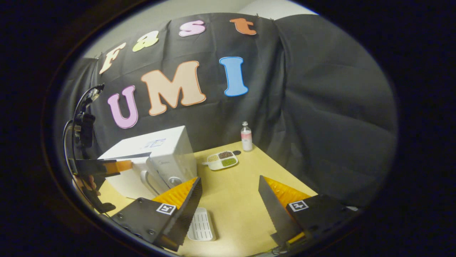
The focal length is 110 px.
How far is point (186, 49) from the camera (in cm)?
47.7
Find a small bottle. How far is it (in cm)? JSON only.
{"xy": [246, 131], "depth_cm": 58.5}
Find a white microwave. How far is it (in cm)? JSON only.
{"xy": [159, 151], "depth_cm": 26.6}
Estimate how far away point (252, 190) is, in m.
0.357
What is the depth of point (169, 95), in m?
0.551
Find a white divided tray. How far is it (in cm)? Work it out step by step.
Position in the image: (219, 160)
Opposite edges: (203, 164), (236, 157)
Size in the image = sqrt((236 - 203)**2 + (164 - 157)**2) = 34 px
Physical size ~ 17.3 cm
Depth = focal length * physical size / size in the image = 110 * 17.3 / 34 = 56.0 cm
